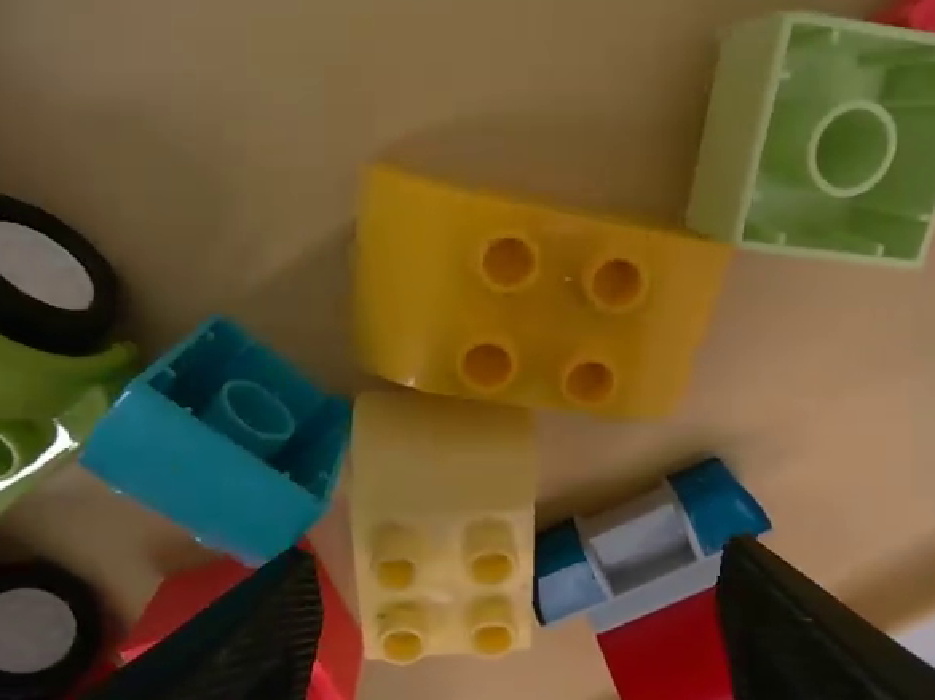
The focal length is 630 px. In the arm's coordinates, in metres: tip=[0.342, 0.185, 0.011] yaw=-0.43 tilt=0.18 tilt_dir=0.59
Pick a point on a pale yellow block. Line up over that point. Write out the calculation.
Pale yellow block: pixel (442, 522)
Going straight down, the gripper lands at: (511, 523)
Gap right in the picture ≈ -0.012 m
Gap up in the picture ≈ 0.000 m
Picture right, in the arm's axes = (cos(yaw), sin(yaw)) = (cos(-0.43), sin(-0.43)) = (0.909, -0.417)
Picture up, in the arm's axes = (-sin(yaw), cos(yaw)) = (0.417, 0.909)
Move = gap right * picture right + gap up * picture up = -0.012 * (0.909, -0.417) + 0.000 * (0.417, 0.909) = (-0.011, 0.005) m
New position = tip + move = (0.342, 0.185) + (-0.011, 0.005) = (0.331, 0.190) m
Length of the move = sqrt((-0.011)^2 + 0.005^2) = 0.012 m
Lined up already (within 0.02 m)? 0.012 < 0.02, so yes
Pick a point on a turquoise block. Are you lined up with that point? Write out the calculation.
Turquoise block: pixel (232, 434)
Going straight down, the gripper lands at: (511, 523)
Gap right in the picture ≈ -0.043 m
Gap up in the picture ≈ 0.021 m
Picture right, in the arm's axes = (cos(yaw), sin(yaw)) = (cos(-0.43), sin(-0.43)) = (0.909, -0.417)
Picture up, in the arm's axes = (-sin(yaw), cos(yaw)) = (0.417, 0.909)
Move = gap right * picture right + gap up * picture up = -0.043 * (0.909, -0.417) + 0.021 * (0.417, 0.909) = (-0.030, 0.037) m
New position = tip + move = (0.342, 0.185) + (-0.030, 0.037) = (0.312, 0.222) m
Length of the move = sqrt((-0.030)^2 + 0.037^2) = 0.048 m
Lined up (within 0.02 m)? 0.048 >= 0.02, so no
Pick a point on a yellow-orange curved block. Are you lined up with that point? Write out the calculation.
Yellow-orange curved block: pixel (535, 295)
Going straight down, the gripper lands at: (511, 523)
Gap right in the picture ≈ 0.004 m
Gap up in the picture ≈ 0.041 m
Picture right, in the arm's axes = (cos(yaw), sin(yaw)) = (cos(-0.43), sin(-0.43)) = (0.909, -0.417)
Picture up, in the arm's axes = (-sin(yaw), cos(yaw)) = (0.417, 0.909)
Move = gap right * picture right + gap up * picture up = 0.004 * (0.909, -0.417) + 0.041 * (0.417, 0.909) = (0.021, 0.036) m
New position = tip + move = (0.342, 0.185) + (0.021, 0.036) = (0.363, 0.221) m
Length of the move = sqrt(0.021^2 + 0.036^2) = 0.042 m
Lined up (within 0.02 m)? 0.042 >= 0.02, so no
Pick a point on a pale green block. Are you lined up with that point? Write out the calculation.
Pale green block: pixel (854, 142)
Going straight down, the gripper lands at: (511, 523)
Gap right in the picture ≈ 0.052 m
Gap up in the picture ≈ 0.064 m
Picture right, in the arm's axes = (cos(yaw), sin(yaw)) = (cos(-0.43), sin(-0.43)) = (0.909, -0.417)
Picture up, in the arm's axes = (-sin(yaw), cos(yaw)) = (0.417, 0.909)
Move = gap right * picture right + gap up * picture up = 0.052 * (0.909, -0.417) + 0.064 * (0.417, 0.909) = (0.074, 0.036) m
New position = tip + move = (0.342, 0.185) + (0.074, 0.036) = (0.416, 0.221) m
Length of the move = sqrt(0.074^2 + 0.036^2) = 0.082 m
Lined up (within 0.02 m)? 0.082 >= 0.02, so no
